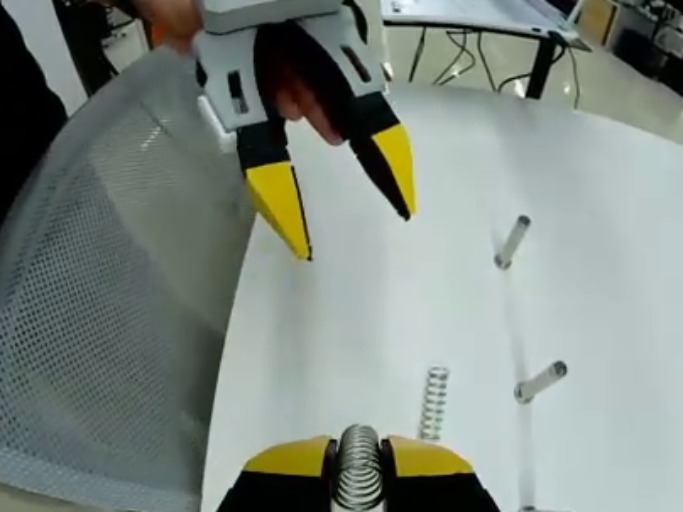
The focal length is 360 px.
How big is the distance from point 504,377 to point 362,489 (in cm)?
18.7

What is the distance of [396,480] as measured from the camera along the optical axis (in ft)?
0.252

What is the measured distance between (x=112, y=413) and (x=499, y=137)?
0.498m

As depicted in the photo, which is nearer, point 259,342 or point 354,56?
point 354,56

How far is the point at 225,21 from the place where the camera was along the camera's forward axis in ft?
0.464

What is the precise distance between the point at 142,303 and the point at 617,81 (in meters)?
4.012

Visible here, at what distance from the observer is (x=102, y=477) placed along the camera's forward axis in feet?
0.466

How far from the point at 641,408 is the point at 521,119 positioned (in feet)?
1.350

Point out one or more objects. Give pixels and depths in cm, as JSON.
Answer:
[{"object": "spring", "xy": [355, 468], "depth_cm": 10.0}]

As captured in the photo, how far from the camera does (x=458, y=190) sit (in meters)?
0.358

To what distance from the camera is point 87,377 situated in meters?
0.176

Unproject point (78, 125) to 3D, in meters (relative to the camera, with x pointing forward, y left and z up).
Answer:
(0.210, 0.204, 0.106)

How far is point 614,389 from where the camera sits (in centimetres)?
22.2

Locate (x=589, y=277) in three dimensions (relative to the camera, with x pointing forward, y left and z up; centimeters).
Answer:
(28.9, -24.1, -1.7)

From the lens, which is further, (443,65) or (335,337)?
(443,65)

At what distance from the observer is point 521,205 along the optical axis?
1.132ft

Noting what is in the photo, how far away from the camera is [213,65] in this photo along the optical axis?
0.497 ft

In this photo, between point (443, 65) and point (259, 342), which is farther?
point (443, 65)
